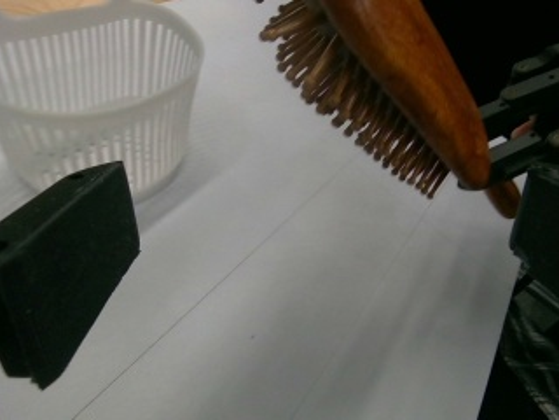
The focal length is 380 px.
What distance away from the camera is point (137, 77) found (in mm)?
317

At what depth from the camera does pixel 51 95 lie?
293 millimetres

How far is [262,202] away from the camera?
32.4 cm

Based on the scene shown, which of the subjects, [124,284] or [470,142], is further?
[124,284]

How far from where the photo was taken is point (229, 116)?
37.6cm

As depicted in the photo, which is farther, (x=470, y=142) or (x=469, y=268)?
(x=469, y=268)

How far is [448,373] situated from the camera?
0.278 m

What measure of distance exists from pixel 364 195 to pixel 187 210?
0.168 metres

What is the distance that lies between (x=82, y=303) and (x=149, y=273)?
0.636 feet

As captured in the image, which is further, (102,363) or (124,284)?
(124,284)

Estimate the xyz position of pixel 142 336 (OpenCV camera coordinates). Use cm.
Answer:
(-8.3, 7.7, 23.5)

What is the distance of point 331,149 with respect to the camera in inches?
15.41

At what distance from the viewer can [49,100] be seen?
0.295 m

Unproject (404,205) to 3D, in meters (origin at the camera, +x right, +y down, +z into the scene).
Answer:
(0.126, -0.004, 0.374)

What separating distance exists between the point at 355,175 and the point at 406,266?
4.11 inches

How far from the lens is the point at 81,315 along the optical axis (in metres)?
0.073

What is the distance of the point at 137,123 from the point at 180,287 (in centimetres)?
11.0
